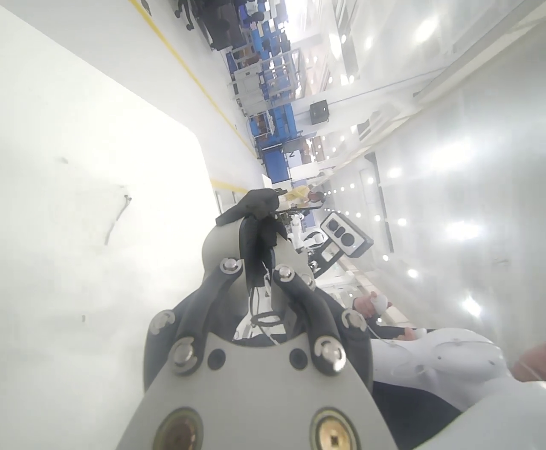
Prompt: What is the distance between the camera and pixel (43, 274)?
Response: 21 cm.

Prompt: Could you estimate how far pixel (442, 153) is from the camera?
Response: 387 cm.

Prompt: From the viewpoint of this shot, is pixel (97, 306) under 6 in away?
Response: No.

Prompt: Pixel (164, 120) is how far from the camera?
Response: 53 cm.

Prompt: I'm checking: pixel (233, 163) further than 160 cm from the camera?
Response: Yes.

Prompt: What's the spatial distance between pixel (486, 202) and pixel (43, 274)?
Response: 514 cm.

